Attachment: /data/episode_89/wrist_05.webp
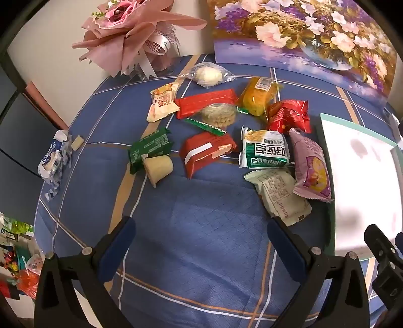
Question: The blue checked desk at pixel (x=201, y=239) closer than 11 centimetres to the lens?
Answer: No.

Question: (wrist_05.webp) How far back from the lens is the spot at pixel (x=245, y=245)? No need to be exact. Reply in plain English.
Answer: The spot at pixel (x=245, y=245) appears at a camera distance of 17 centimetres.

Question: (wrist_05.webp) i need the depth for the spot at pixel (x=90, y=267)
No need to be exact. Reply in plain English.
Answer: The camera sees the spot at pixel (x=90, y=267) at a depth of 5 centimetres.

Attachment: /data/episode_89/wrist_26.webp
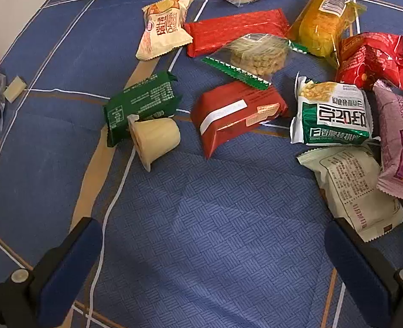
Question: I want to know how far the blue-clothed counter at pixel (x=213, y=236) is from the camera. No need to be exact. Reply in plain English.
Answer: Looking through the camera, the blue-clothed counter at pixel (x=213, y=236) is about 20 centimetres away.

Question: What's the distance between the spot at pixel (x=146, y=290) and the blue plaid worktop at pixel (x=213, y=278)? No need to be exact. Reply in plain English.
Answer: The vector from the spot at pixel (x=146, y=290) to the blue plaid worktop at pixel (x=213, y=278) has a length of 6 centimetres.

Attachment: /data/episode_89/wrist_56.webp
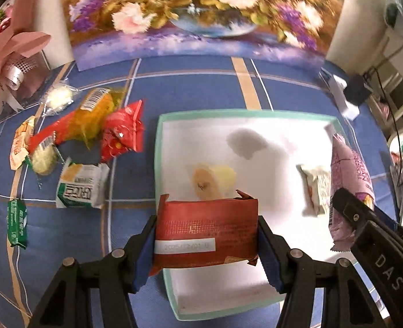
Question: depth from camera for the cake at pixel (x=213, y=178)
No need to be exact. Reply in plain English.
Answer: Along the camera's viewing axis, the cake at pixel (x=213, y=178) is 17 centimetres out.

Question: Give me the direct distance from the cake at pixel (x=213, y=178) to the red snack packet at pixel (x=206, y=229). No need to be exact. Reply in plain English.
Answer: A straight line from the cake at pixel (x=213, y=178) to the red snack packet at pixel (x=206, y=229) would be 8 centimetres long.

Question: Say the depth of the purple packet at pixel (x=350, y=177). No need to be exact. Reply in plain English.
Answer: The depth of the purple packet at pixel (x=350, y=177) is 11 centimetres.

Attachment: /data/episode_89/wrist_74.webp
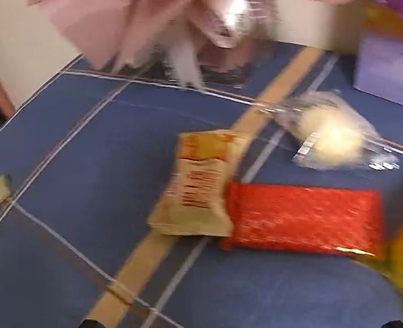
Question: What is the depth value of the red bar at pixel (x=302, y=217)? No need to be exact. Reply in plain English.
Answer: The distance from the camera to the red bar at pixel (x=302, y=217) comes out to 22 centimetres.

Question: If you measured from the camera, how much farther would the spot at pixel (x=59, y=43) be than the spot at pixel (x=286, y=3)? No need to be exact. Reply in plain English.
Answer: Along the optical axis, the spot at pixel (x=59, y=43) lies beyond the spot at pixel (x=286, y=3) by 41 centimetres.

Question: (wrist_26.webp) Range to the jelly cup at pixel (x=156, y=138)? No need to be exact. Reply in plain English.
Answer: The jelly cup at pixel (x=156, y=138) appears at a camera distance of 21 centimetres.

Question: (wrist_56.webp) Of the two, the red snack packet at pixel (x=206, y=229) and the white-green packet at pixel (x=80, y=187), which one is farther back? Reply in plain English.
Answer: Of the red snack packet at pixel (x=206, y=229) and the white-green packet at pixel (x=80, y=187), the more distant from the viewpoint is the white-green packet.

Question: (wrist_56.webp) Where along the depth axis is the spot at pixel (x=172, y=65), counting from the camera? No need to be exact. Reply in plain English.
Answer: Seen from the camera, the spot at pixel (x=172, y=65) lies at a depth of 30 centimetres.

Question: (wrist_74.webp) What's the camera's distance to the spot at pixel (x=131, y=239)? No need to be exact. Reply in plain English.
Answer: Along the camera's viewing axis, the spot at pixel (x=131, y=239) is 25 centimetres out.

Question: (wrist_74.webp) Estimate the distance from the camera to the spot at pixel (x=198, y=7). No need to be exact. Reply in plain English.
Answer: Relative to the camera, the spot at pixel (x=198, y=7) sits at a depth of 26 centimetres.

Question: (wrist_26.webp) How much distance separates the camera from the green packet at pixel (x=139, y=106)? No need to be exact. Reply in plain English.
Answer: The green packet at pixel (x=139, y=106) has a depth from the camera of 23 centimetres.

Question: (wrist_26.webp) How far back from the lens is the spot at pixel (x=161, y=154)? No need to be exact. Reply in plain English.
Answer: From the lens, the spot at pixel (x=161, y=154) is about 22 centimetres away.

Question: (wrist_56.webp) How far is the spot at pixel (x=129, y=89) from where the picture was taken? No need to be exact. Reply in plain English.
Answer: The spot at pixel (x=129, y=89) lies at roughly 27 centimetres from the camera.

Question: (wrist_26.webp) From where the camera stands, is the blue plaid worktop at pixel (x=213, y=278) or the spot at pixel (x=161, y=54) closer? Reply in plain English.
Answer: Looking at the blue plaid worktop at pixel (x=213, y=278) and the spot at pixel (x=161, y=54), the camera sits closer to the blue plaid worktop at pixel (x=213, y=278).

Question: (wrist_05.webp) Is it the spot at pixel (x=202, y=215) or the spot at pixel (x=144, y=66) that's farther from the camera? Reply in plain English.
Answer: Looking at the spot at pixel (x=202, y=215) and the spot at pixel (x=144, y=66), the one further back is the spot at pixel (x=144, y=66).

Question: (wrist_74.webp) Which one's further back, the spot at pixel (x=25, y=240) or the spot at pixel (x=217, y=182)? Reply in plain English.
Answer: Comparing the spot at pixel (x=217, y=182) and the spot at pixel (x=25, y=240), the more distant object is the spot at pixel (x=25, y=240).

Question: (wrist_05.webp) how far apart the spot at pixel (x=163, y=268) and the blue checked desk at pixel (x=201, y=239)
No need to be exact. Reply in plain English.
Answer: The actual distance between the spot at pixel (x=163, y=268) and the blue checked desk at pixel (x=201, y=239) is close to 7 centimetres.

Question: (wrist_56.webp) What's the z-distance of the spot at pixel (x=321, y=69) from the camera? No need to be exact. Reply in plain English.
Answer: The distance from the camera to the spot at pixel (x=321, y=69) comes out to 35 centimetres.

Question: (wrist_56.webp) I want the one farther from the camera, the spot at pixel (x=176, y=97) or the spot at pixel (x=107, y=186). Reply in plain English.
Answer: Between the spot at pixel (x=176, y=97) and the spot at pixel (x=107, y=186), the object deeper in the scene is the spot at pixel (x=176, y=97).

